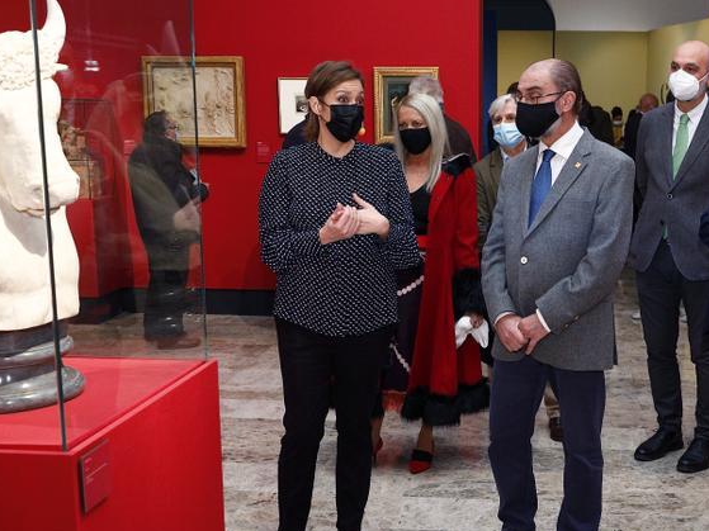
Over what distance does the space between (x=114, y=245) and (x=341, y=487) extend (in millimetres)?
1605

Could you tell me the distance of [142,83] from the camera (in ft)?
8.58

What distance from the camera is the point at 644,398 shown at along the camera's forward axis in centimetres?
623

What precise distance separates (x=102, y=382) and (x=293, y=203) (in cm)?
117

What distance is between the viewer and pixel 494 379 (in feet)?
11.9

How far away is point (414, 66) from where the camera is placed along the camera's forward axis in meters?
8.52

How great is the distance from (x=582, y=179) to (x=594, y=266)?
32 centimetres

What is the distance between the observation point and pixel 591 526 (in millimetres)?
3601

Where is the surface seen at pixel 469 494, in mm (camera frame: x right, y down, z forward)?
(543, 1084, 4635)

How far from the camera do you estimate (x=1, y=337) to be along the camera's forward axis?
2386 mm

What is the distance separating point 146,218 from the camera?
268 cm

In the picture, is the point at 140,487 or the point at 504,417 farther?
the point at 504,417

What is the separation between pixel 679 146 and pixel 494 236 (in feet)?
5.33

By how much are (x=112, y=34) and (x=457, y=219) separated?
2.41 metres

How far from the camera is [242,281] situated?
29.9 feet

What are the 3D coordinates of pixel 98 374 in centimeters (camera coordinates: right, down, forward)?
(-63, 27, 260)

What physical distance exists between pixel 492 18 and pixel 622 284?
9.00 meters

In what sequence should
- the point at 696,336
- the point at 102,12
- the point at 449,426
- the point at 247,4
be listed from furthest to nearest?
the point at 247,4
the point at 449,426
the point at 696,336
the point at 102,12

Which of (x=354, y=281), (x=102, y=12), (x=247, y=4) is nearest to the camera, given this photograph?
(x=102, y=12)

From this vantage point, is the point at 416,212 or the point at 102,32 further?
the point at 416,212

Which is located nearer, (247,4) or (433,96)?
(433,96)

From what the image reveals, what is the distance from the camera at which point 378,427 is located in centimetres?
503

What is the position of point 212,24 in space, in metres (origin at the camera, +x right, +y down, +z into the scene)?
(-1.18, -2.06, 8.92)
